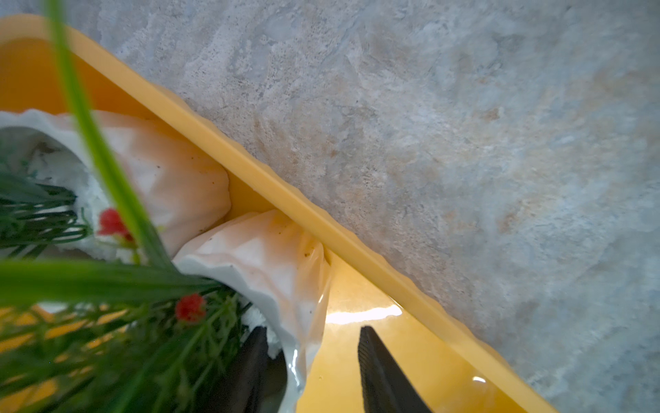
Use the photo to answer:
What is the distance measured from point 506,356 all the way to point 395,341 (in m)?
0.07

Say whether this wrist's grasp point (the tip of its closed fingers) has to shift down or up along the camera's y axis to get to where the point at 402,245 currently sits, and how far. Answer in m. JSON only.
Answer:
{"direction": "up", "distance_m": 0.029}

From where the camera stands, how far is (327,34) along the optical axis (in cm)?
11.9

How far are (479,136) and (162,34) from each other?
7.24 inches

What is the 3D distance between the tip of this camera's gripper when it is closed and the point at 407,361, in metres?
0.09

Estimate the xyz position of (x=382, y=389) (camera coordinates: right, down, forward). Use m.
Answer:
(0.019, 0.048, 0.066)

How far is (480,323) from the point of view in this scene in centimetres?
13.9

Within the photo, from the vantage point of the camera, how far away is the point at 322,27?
119 millimetres

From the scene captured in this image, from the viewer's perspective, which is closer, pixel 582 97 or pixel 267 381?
pixel 267 381

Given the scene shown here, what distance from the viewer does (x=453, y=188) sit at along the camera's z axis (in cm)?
12.6

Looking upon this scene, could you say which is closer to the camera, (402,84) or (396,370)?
(396,370)

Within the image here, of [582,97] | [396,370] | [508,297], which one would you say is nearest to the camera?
[396,370]

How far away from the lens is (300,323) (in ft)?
0.28

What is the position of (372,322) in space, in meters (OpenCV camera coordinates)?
(0.036, 0.069, 0.149)

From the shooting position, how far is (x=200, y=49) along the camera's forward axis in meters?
0.13

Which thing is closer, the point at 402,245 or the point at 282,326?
the point at 282,326

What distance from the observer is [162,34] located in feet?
0.44

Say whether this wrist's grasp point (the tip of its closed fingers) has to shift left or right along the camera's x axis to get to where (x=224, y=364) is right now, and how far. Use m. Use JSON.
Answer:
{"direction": "left", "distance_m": 0.030}

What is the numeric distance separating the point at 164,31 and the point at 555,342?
0.28 metres

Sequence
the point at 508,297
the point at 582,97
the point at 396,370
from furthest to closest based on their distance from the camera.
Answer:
the point at 508,297 → the point at 582,97 → the point at 396,370

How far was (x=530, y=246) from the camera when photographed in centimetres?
12.7

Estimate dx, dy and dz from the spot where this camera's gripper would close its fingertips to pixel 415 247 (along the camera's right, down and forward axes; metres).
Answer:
(0.058, -0.028, 0.040)

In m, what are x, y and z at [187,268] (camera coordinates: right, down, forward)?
(-0.045, 0.020, 0.081)

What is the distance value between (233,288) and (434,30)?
14.1 centimetres

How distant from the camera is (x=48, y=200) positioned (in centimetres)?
9.5

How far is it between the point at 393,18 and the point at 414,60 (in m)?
0.02

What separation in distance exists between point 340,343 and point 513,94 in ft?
0.54
